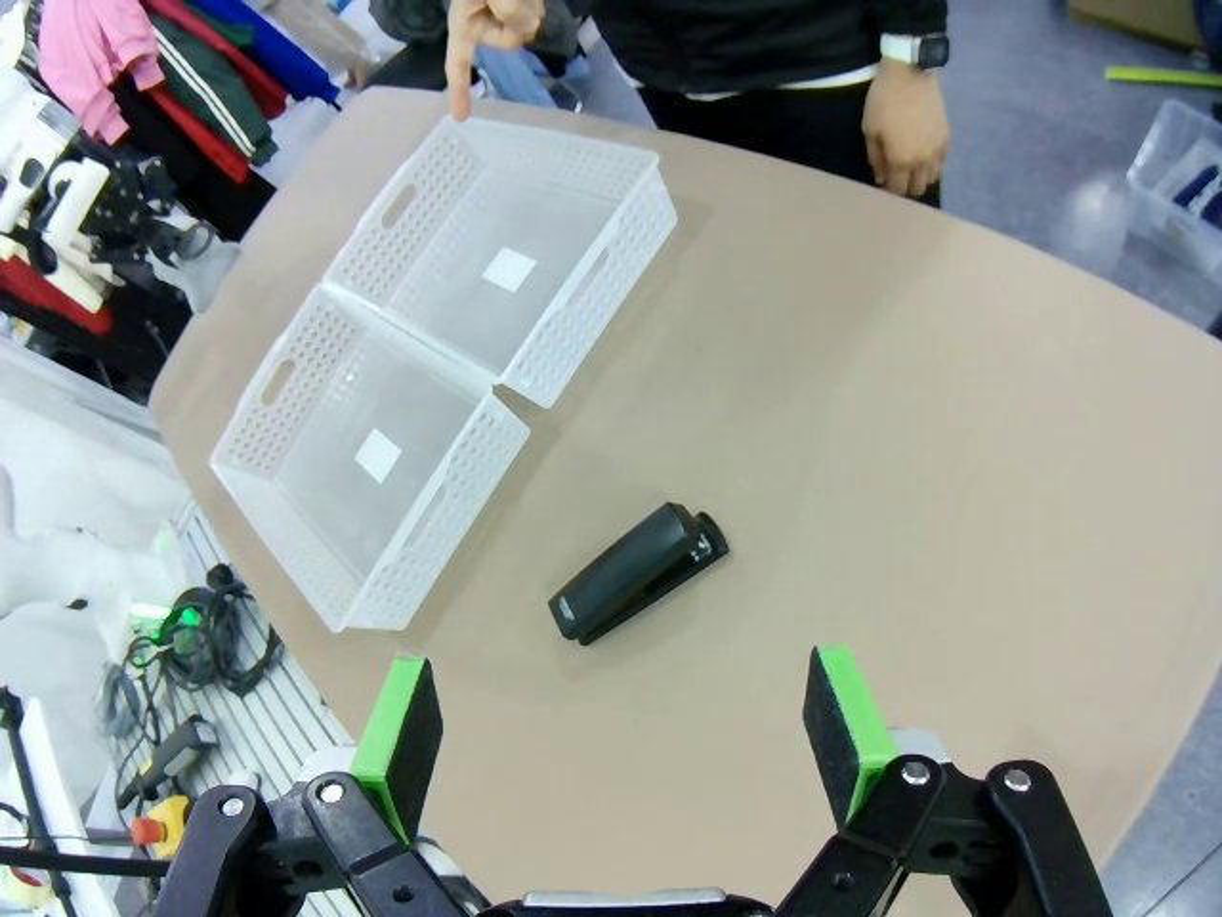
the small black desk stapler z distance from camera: 41.6 centimetres
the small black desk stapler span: 11.9 centimetres
